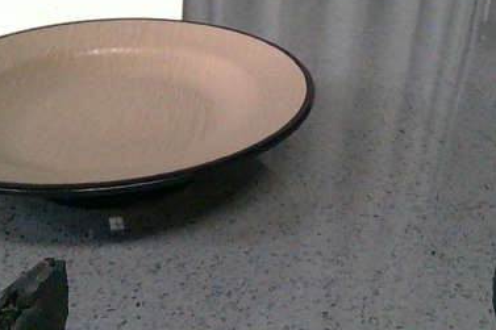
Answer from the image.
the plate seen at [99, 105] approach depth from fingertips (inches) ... 9
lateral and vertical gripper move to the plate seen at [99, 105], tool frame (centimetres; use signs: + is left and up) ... 9, -7
